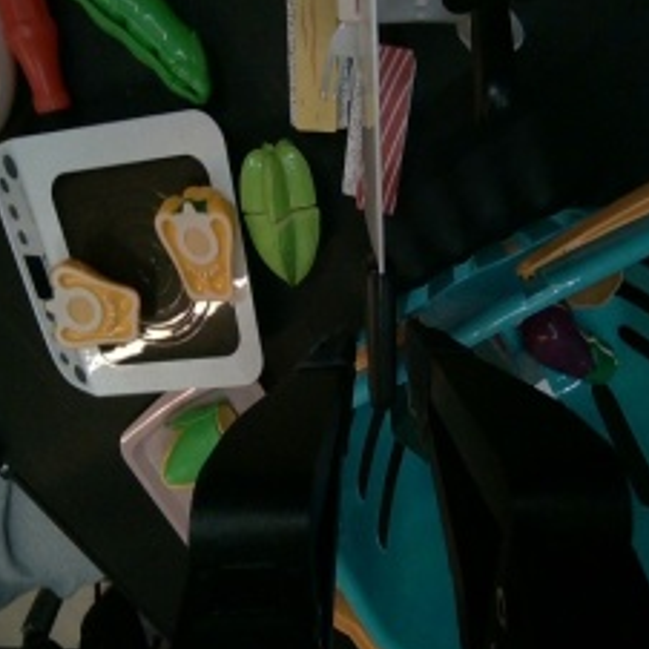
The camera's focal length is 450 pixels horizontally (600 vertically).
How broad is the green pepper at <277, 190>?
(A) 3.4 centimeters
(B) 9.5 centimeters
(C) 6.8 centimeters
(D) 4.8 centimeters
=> D
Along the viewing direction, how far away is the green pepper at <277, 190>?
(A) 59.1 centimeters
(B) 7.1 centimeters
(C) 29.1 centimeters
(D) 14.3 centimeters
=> C
